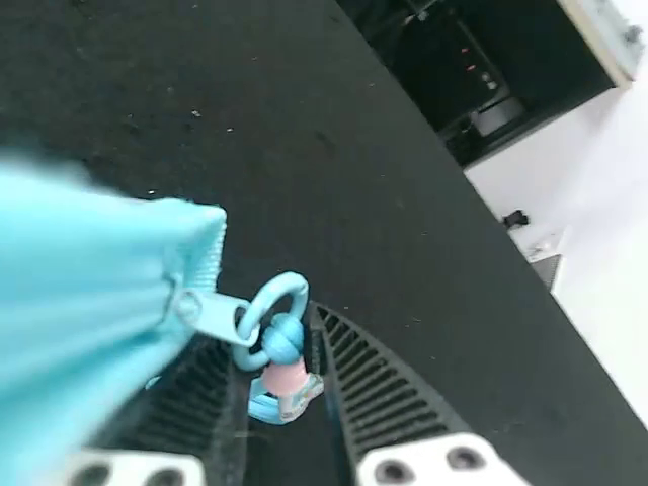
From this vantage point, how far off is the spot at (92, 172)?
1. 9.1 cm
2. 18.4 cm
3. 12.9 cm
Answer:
2
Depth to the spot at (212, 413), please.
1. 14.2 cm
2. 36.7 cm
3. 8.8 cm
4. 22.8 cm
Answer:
3
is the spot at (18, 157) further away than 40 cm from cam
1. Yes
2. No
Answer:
2
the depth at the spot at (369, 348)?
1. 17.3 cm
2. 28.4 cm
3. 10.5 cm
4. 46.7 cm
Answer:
3
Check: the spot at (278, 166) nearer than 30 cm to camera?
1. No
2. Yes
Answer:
2
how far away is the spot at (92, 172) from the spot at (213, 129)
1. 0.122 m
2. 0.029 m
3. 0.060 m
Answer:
3
